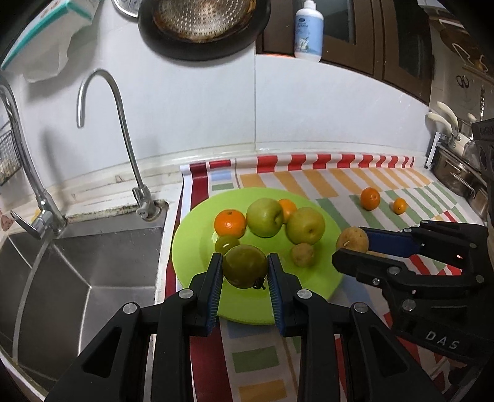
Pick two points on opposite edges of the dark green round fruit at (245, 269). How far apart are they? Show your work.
Real size ≈ 2.8 cm
Edges: (245, 244), (245, 289)
Size in the image = 289 − 244 = 45 px
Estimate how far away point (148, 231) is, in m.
0.298
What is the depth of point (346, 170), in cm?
41.7
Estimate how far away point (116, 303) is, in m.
0.187
